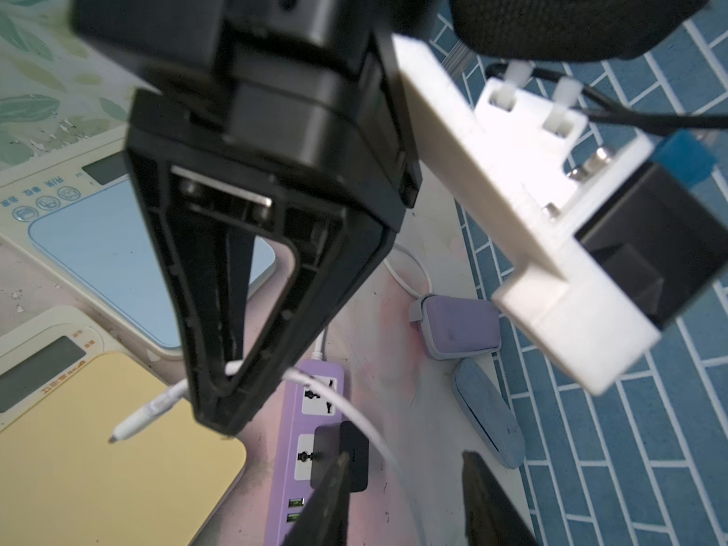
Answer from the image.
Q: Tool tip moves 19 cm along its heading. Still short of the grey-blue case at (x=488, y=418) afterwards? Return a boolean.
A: True
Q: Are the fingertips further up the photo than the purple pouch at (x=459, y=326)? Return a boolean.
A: False.
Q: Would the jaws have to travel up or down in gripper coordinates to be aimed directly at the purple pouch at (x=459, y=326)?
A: In the gripper's frame, the vertical direction toward the purple pouch at (x=459, y=326) is down.
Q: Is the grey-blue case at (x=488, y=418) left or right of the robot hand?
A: Right, as far as I can tell.
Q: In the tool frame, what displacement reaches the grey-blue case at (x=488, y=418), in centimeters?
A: Go 12.3 cm right, 25.9 cm down and 25.5 cm forward.
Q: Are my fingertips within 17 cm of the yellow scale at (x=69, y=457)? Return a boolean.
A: False
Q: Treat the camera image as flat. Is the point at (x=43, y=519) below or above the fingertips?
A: The point at (x=43, y=519) appears below the fingertips in the camera image.
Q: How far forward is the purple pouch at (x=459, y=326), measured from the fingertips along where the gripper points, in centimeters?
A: 32.2 cm or so.
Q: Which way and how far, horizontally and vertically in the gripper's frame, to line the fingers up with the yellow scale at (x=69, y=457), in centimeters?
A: The alignment correction needed for the yellow scale at (x=69, y=457) in the tool frame is 20.5 cm left and 8.5 cm down.
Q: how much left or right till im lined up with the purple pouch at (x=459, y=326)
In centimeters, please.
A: Just about 8.6 cm right.
